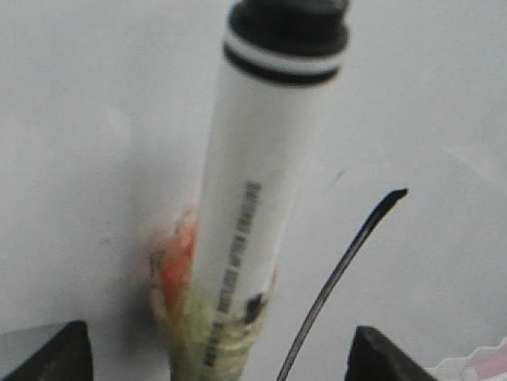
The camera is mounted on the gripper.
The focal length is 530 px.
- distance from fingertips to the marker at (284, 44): 73 mm
